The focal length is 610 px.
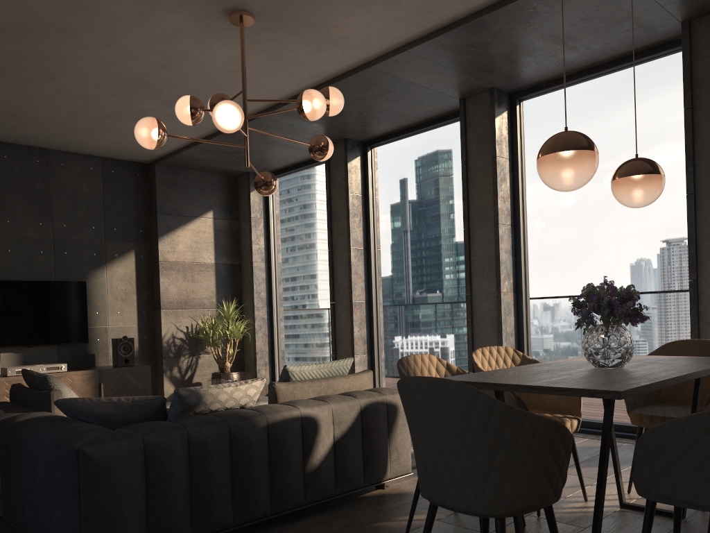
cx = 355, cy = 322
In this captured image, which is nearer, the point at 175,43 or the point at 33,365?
the point at 175,43

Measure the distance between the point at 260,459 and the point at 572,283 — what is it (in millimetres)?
3414

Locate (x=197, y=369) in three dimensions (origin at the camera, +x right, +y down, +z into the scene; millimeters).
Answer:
(-2047, 608, 7945)

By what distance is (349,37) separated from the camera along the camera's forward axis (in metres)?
4.44

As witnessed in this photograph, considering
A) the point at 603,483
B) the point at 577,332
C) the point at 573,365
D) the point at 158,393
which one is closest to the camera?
the point at 603,483

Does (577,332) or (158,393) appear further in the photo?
(158,393)

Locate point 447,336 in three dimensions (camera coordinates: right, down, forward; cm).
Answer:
(94, 14, 622)

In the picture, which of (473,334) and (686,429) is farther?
(473,334)

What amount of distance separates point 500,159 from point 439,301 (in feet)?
5.08

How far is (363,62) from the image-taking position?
4.87 m

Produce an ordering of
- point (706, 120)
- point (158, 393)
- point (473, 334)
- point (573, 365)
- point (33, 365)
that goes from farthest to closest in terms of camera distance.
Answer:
point (158, 393) → point (33, 365) → point (473, 334) → point (706, 120) → point (573, 365)

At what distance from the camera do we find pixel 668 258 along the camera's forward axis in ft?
15.3

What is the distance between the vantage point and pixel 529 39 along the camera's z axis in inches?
176

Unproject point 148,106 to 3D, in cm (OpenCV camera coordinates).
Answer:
(-193, -201, 570)

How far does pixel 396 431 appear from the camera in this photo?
11.8ft

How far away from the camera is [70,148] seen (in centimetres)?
695

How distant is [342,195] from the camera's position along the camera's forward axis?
690 centimetres

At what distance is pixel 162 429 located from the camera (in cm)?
265

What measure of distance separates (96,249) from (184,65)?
3.22 meters

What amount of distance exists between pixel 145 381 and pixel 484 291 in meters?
4.05

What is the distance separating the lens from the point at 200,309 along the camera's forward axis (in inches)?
315

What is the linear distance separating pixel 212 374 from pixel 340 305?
200 centimetres

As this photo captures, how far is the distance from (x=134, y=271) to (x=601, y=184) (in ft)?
17.8
